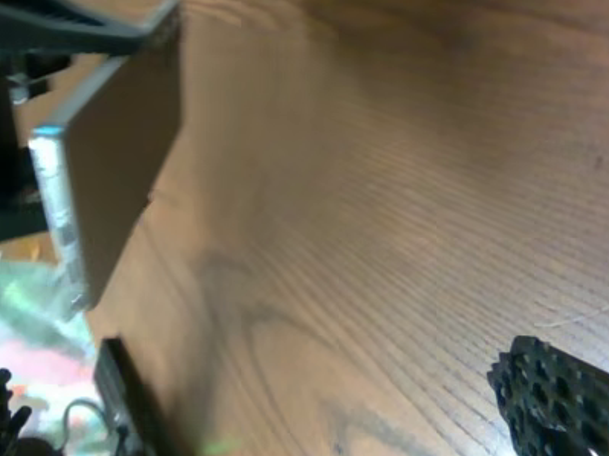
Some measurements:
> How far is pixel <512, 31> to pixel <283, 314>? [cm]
21.5 cm
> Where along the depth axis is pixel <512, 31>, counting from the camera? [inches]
9.3 in
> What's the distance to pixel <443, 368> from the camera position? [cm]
25.0 cm
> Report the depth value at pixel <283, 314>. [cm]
34.6 cm
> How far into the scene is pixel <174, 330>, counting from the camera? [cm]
47.0 cm
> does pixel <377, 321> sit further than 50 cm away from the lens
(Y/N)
N
